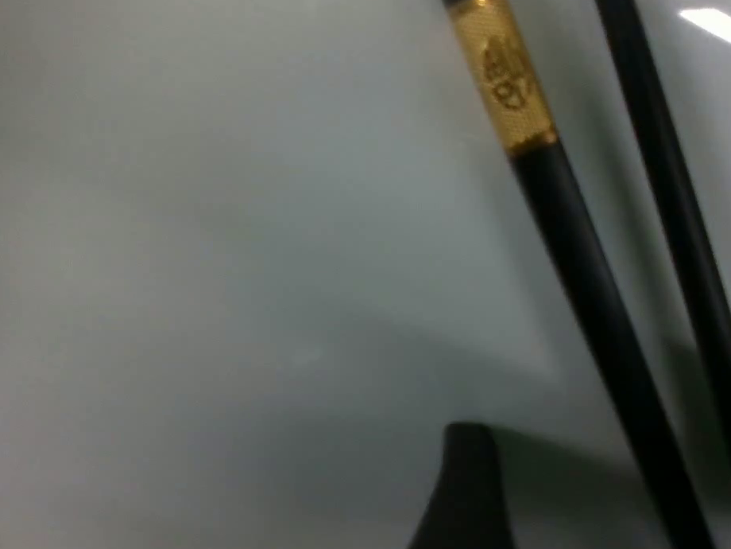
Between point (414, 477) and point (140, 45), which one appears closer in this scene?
point (140, 45)

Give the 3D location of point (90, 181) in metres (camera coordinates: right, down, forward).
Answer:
(-0.039, -0.013, 0.104)

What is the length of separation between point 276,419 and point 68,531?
41 millimetres

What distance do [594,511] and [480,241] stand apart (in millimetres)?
52

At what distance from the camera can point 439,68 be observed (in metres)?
0.098

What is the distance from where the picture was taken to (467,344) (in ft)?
0.364

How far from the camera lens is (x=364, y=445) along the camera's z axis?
0.117 metres

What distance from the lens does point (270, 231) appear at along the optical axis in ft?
0.346

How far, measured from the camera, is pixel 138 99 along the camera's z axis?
10.0 centimetres

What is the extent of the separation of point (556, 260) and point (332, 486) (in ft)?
0.174

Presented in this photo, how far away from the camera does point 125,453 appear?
0.117 m

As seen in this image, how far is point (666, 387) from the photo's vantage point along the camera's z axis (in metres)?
0.109

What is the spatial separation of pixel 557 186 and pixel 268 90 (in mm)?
41

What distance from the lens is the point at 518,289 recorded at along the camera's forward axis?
108 mm

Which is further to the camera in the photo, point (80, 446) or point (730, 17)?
point (80, 446)

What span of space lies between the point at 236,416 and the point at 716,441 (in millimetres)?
76

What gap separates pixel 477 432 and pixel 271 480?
0.118ft

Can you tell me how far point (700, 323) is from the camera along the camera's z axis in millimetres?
102

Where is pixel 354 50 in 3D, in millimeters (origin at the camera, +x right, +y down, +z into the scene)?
(-1, -30, 97)

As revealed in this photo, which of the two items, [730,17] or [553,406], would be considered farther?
[553,406]

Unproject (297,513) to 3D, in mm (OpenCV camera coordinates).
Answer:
(-11, 40, 121)
